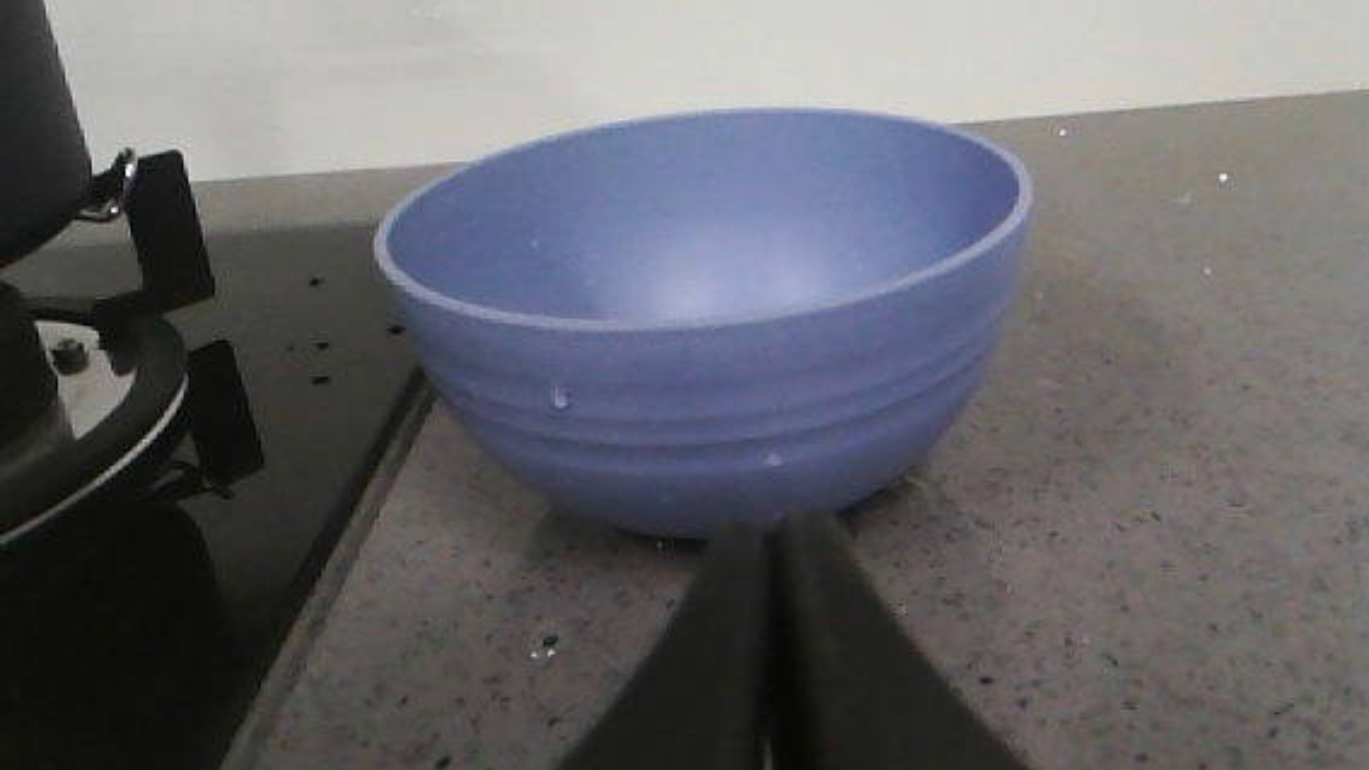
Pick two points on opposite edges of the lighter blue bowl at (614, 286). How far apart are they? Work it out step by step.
Physical span ≈ 12.2 cm
Edge pixels: (425, 367), (1016, 272)
Span in pixels = √((1016 - 425)² + (367 - 272)²) = 599 px
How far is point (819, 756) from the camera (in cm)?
7.5
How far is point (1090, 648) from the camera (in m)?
0.232
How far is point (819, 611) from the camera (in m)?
0.092
